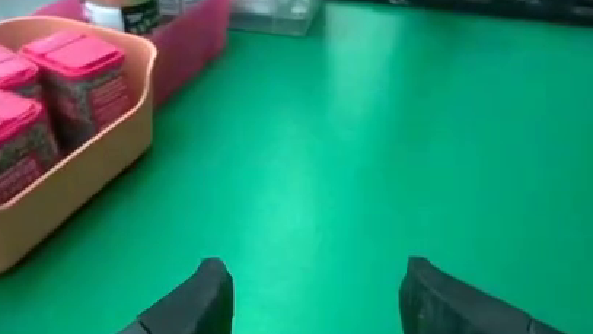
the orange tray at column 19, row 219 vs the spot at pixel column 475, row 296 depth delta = 18 cm
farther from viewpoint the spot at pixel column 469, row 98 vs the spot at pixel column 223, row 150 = the spot at pixel column 469, row 98
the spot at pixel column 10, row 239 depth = 26 cm
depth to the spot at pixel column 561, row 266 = 31 cm
